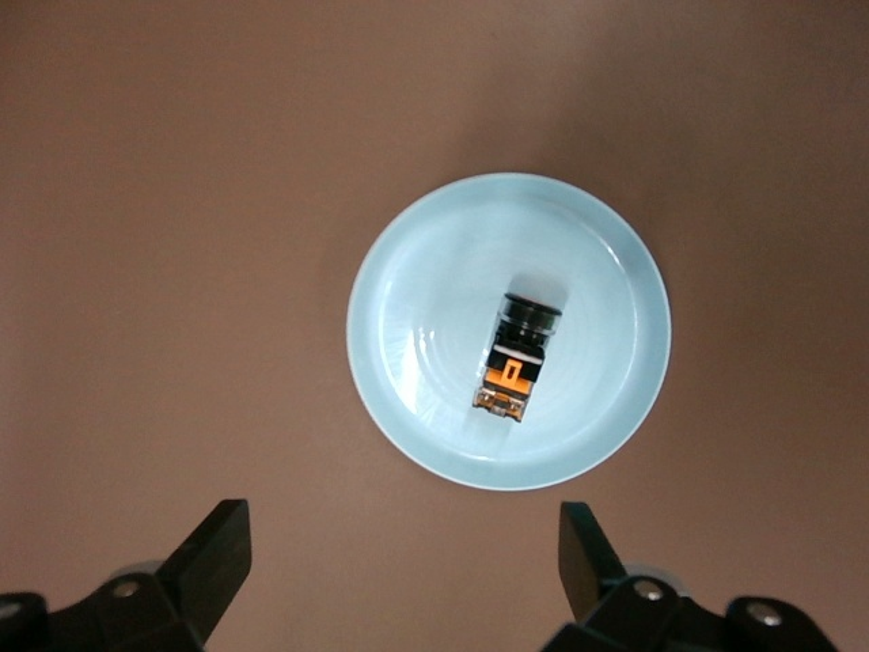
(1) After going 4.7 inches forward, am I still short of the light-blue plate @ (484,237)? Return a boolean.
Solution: true
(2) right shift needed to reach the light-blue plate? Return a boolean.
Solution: true
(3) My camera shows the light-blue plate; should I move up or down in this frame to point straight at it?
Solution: up
